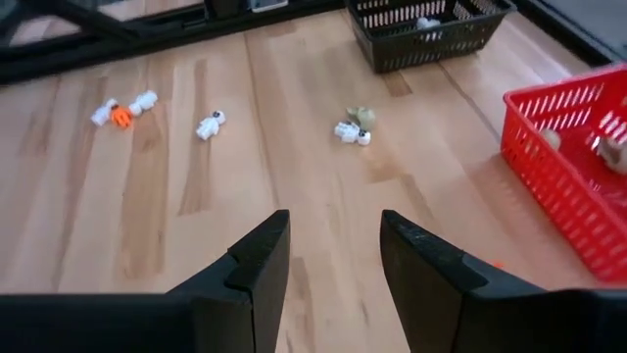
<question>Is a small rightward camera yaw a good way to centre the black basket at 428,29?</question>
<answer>yes</answer>
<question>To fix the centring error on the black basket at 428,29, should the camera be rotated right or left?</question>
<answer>right</answer>
